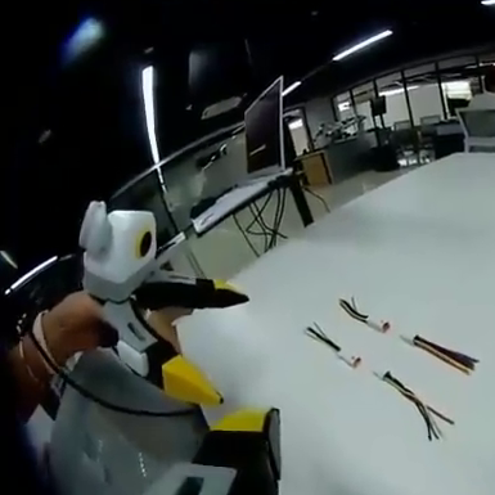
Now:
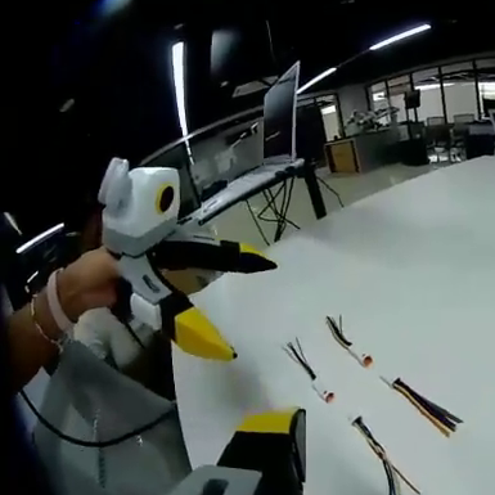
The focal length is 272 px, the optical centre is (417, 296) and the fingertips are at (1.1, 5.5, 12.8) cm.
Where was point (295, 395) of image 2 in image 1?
[322, 367]
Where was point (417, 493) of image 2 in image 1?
[450, 423]
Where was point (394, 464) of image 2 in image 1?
[426, 404]
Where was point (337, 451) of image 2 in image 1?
[372, 404]
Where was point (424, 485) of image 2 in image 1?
[456, 416]
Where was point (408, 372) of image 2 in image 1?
[424, 331]
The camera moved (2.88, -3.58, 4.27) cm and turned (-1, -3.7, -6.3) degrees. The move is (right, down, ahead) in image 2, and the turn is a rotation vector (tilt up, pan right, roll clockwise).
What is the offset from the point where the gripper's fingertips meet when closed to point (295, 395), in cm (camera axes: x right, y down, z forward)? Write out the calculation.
Same point in image 1: (322, 367)
Lens distortion: too large to triangulate
Estimated depth: about 22.8 cm
Right of the camera: about -11.6 cm
Down from the camera: about 9.4 cm
Offset = (right, down, depth) - fingertips = (-11.6, 9.4, 22.8) - (1.1, 5.5, 12.8) = (-12.7, 3.9, 10.0) cm
Between the fingers? no
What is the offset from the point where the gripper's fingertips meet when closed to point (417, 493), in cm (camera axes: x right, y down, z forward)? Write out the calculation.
Same point in image 1: (450, 423)
Lens distortion: too large to triangulate
Estimated depth: about 15.1 cm
Right of the camera: about 0.0 cm
Down from the camera: about 13.5 cm
Offset = (right, down, depth) - fingertips = (0.0, 13.5, 15.1) - (1.1, 5.5, 12.8) = (-1.1, 8.0, 2.3) cm
Between the fingers? no
